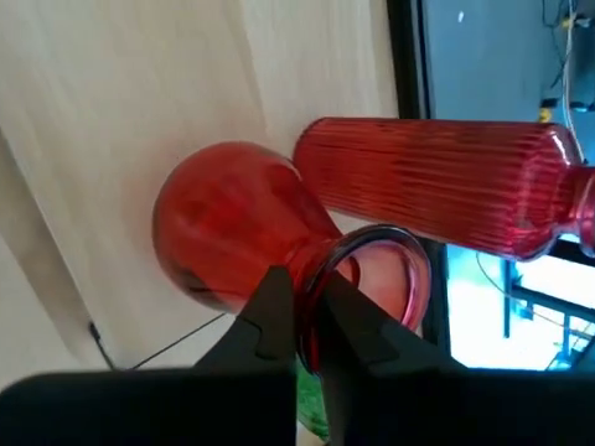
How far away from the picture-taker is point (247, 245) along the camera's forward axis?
0.134m

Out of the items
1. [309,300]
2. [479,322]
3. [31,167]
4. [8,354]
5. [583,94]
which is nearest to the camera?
[309,300]

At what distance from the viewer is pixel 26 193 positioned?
0.180 metres

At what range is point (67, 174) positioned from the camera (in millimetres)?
151

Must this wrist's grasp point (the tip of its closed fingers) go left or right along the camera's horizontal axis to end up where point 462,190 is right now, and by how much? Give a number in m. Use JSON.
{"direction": "right", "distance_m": 0.067}

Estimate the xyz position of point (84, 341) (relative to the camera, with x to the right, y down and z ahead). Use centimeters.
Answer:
(-11.8, 6.5, 21.1)

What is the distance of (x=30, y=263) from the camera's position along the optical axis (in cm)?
18.6

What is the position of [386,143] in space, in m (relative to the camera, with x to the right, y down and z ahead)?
(0.041, -0.038, 0.196)

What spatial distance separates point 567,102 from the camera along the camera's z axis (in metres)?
2.739

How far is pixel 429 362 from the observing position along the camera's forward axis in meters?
0.062

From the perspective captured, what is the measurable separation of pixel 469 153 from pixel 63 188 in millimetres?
164

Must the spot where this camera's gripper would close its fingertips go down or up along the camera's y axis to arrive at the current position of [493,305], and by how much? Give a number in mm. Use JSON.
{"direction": "down", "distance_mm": 463}

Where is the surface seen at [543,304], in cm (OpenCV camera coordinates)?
(145.6, 48.4, 251.9)

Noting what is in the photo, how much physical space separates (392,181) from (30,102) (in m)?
0.154

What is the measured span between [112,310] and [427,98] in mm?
285

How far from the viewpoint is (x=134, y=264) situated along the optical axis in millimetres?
176

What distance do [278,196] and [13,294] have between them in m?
0.145

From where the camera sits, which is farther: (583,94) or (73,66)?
(583,94)

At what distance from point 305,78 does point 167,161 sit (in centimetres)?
9.0

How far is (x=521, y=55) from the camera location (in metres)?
2.261

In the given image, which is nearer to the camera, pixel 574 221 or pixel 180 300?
pixel 574 221

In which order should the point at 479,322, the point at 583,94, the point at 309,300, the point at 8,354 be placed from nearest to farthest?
the point at 309,300, the point at 8,354, the point at 479,322, the point at 583,94

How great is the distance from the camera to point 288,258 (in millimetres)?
119

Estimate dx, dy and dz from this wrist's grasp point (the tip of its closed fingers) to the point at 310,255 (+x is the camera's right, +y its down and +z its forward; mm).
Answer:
(3, -10, 0)

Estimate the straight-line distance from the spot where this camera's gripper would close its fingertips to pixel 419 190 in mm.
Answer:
97

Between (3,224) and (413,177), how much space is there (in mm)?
191

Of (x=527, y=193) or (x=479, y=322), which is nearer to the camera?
(x=527, y=193)
